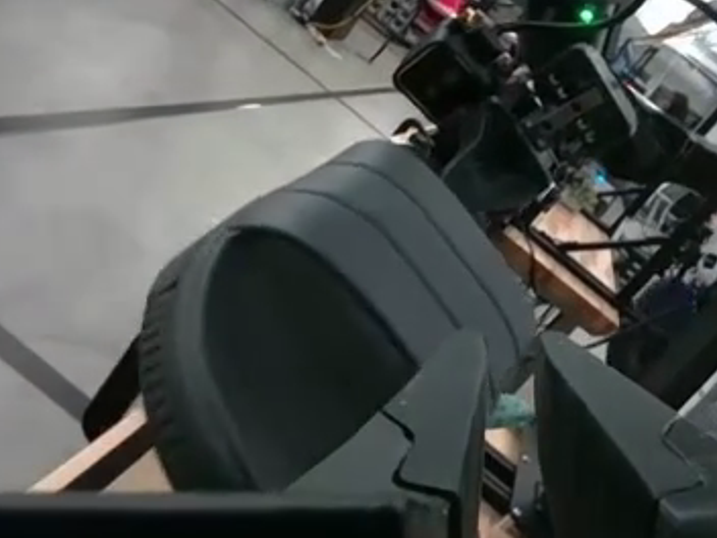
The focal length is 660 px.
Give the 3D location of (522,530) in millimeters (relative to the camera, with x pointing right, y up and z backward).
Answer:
(182, -290, -719)

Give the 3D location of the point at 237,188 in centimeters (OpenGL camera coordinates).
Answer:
(-50.8, 34.8, -294.5)

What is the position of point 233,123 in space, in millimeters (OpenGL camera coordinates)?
(-625, 746, -3489)

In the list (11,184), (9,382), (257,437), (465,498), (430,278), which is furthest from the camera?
(11,184)

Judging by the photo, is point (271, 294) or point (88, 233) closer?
point (271, 294)

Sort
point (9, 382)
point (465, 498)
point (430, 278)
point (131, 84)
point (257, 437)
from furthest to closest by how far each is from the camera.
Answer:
1. point (131, 84)
2. point (9, 382)
3. point (430, 278)
4. point (257, 437)
5. point (465, 498)

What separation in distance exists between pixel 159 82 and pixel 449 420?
354.5 cm

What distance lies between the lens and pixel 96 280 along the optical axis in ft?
6.62

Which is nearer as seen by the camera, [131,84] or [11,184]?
[11,184]

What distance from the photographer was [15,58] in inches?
110.08

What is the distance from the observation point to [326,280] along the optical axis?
6.66 inches

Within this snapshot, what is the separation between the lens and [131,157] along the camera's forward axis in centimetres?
266.5

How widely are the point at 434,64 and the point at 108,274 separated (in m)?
1.83

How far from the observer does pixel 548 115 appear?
39.3 centimetres

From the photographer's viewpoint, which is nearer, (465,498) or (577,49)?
(465,498)

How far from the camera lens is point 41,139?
2.44m

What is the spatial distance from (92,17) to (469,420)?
3.94 m

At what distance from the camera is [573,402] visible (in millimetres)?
78

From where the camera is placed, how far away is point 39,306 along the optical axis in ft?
5.99

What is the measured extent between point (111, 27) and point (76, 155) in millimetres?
1402

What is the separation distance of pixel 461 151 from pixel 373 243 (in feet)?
0.75

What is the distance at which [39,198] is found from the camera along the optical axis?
217.5cm

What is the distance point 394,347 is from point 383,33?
5469 millimetres
